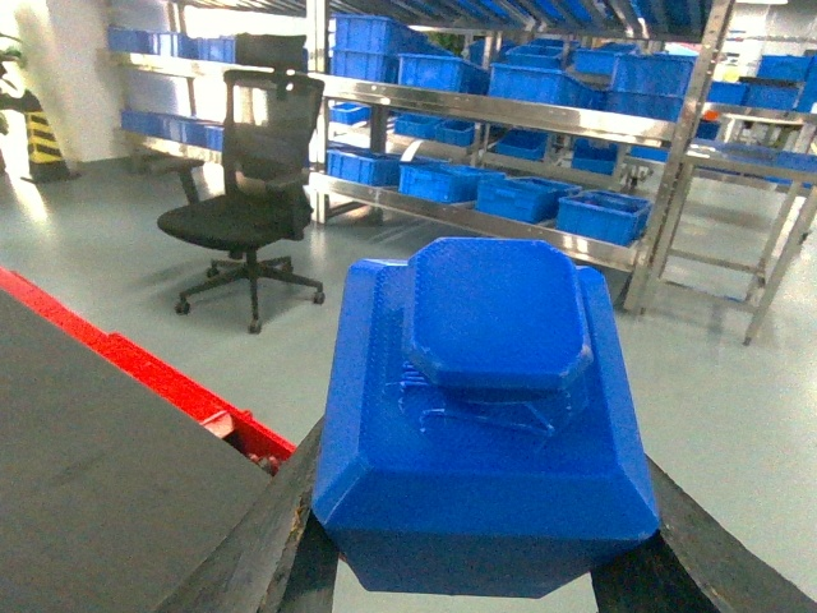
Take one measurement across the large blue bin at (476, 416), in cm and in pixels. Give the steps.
Actual size ≈ 4.2 cm
Edge pixels: (326, 412), (636, 422)
Apparent size = √((636 − 326)² + (422 − 412)²) = 310 px
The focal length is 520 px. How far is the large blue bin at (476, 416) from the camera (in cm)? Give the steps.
Distance from the camera = focal length × actual size ÷ apparent size = 520 × 4.2 ÷ 310 = 7.0 cm
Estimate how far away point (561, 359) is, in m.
0.063
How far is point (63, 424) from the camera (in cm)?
48.0
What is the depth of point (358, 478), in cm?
6.3
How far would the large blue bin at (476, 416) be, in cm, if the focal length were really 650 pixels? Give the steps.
Distance from the camera = focal length × actual size ÷ apparent size = 650 × 4.2 ÷ 310 = 8.8 cm
